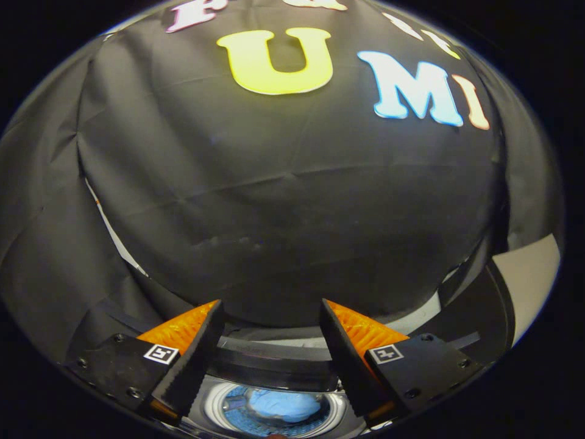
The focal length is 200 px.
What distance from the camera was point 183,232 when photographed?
1.807 feet

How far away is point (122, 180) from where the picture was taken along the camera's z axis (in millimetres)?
396

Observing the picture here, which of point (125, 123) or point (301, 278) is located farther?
point (301, 278)

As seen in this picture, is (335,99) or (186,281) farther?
(186,281)

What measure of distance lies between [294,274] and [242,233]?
0.878 feet

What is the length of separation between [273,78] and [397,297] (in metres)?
1.148

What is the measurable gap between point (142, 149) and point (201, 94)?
23.1cm

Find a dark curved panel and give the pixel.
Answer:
[481, 317]

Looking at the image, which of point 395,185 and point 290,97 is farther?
point 395,185

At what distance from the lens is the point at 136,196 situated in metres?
0.438

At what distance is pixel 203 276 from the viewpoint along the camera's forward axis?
637 millimetres

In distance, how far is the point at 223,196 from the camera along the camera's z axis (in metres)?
0.546

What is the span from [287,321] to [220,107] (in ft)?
3.316

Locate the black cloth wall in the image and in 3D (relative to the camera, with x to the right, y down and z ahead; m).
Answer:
(278, 201), at (-0.042, -0.061, 0.585)

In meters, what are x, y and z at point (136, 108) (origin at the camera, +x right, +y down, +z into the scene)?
(-0.407, -0.355, 0.326)

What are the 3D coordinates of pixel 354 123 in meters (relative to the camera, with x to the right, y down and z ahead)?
(0.178, -0.308, 0.481)

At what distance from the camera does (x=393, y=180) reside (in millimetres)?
569

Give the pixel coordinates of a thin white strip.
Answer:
(122,249)

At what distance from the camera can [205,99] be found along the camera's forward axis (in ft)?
1.294

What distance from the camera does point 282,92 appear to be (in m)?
0.427
